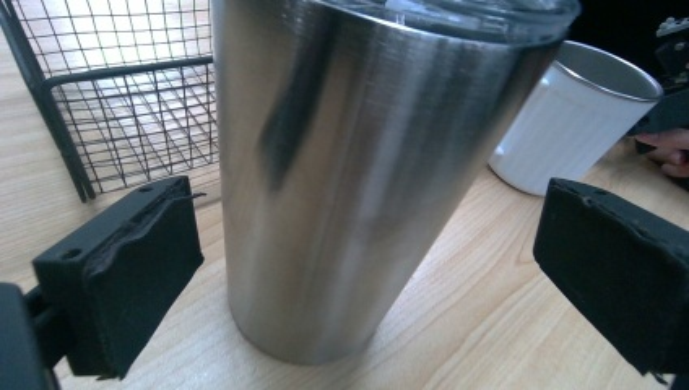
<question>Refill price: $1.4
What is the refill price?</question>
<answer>$1.4</answer>
<question>I'm wondering how far the spot at 109,184 is from the tumbler seen at 358,177. In centimetres, please. Number only.</question>
<answer>20.2</answer>
<question>Camera distance of the tumbler seen at 358,177, in centimetres? Number only.</question>
<answer>8.6</answer>
<question>Compute the depth of the spot at 259,324 in camera coordinates. In centimetres, please. Number only.</question>
<answer>15.5</answer>
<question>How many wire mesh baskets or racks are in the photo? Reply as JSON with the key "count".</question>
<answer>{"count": 1}</answer>
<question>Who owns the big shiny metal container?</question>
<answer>Can't tell from the photo</answer>
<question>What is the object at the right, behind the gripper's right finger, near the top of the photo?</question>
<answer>A white mug or cup</answer>
